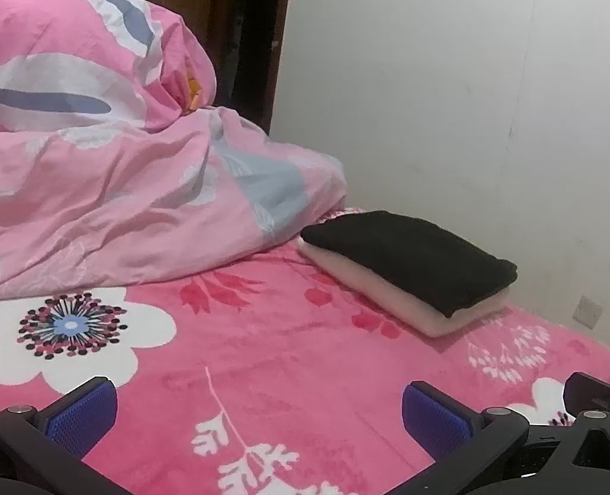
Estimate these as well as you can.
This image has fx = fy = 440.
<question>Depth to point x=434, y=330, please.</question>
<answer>56.6 centimetres</answer>
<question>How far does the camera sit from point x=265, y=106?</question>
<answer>226.2 centimetres</answer>
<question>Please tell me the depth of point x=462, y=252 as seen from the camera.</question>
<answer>69.5 centimetres</answer>
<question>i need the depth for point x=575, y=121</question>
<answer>116.8 centimetres</answer>
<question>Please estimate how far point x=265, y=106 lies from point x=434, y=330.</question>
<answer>193.2 centimetres</answer>
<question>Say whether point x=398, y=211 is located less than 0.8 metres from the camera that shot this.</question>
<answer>No</answer>
